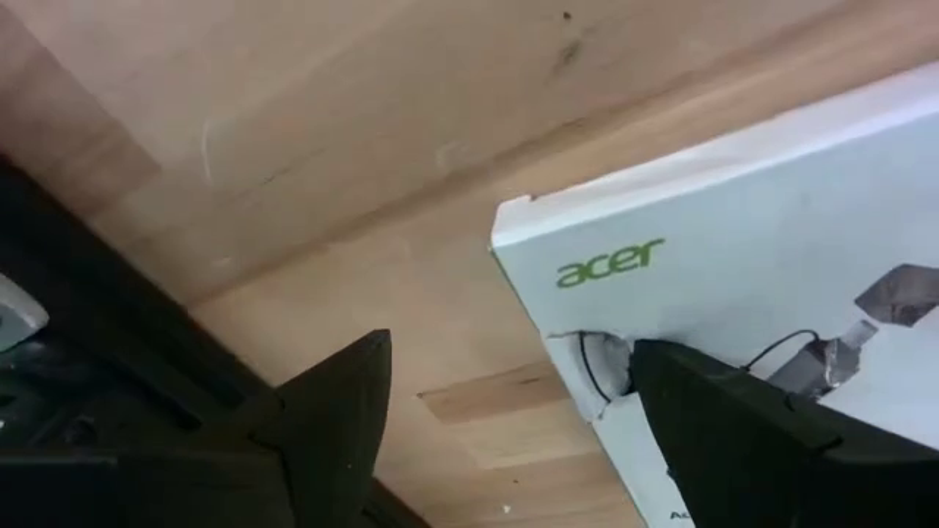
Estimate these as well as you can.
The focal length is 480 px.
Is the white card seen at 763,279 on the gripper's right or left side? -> Right.
